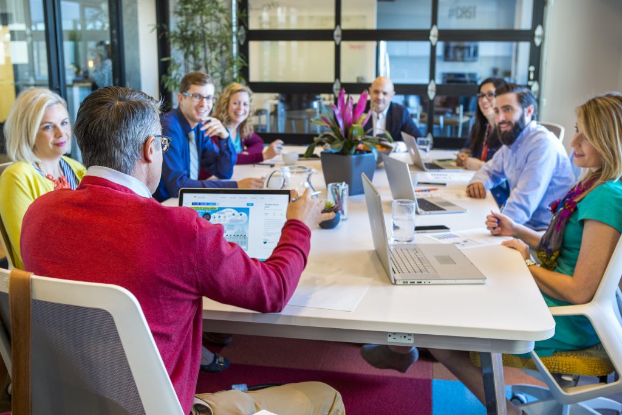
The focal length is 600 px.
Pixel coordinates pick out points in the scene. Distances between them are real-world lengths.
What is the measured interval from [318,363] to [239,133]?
2.18 metres

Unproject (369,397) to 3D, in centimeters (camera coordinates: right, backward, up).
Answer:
(24, -242, -77)

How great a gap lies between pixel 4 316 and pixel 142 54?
6213mm

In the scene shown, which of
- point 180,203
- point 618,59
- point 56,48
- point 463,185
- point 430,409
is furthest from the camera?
point 618,59

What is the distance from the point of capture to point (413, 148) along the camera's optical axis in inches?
149

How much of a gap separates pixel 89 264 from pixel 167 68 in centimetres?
661

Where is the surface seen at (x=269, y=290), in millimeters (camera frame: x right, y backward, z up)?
(-93, -1333, -185)

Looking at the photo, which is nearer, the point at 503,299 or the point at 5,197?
the point at 503,299

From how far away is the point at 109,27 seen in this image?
6.36m

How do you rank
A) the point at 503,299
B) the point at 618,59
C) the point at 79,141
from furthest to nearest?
the point at 618,59 > the point at 503,299 > the point at 79,141

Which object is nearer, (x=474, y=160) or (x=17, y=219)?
(x=17, y=219)

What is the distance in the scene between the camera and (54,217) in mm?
1157

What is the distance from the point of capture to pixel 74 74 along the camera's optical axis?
19.3 feet

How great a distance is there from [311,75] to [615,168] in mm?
5764

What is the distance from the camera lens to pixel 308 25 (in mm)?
7141

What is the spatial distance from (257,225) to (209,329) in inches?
16.4

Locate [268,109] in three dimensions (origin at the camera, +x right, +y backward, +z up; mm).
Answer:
(-530, -7492, 1229)

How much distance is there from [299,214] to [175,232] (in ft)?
1.47

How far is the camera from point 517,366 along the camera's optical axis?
1.84 meters

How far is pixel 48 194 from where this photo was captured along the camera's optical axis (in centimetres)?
124

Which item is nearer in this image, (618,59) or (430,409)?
(430,409)

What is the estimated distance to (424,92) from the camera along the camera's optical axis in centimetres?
714

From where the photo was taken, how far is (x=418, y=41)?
7004mm
